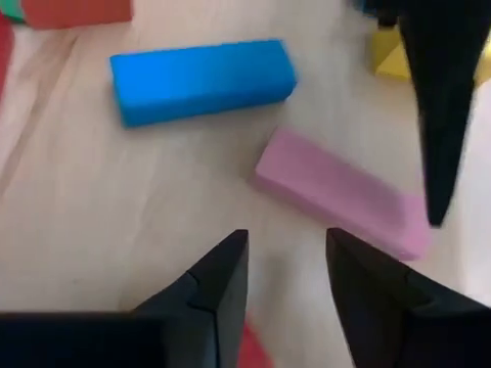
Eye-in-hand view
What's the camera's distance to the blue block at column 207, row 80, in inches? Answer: It's 5.3 in away.
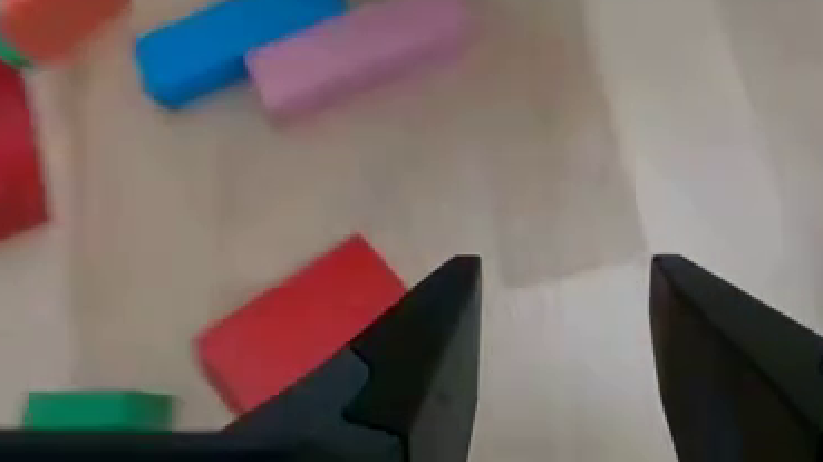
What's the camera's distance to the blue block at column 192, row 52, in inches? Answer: It's 9.9 in away.
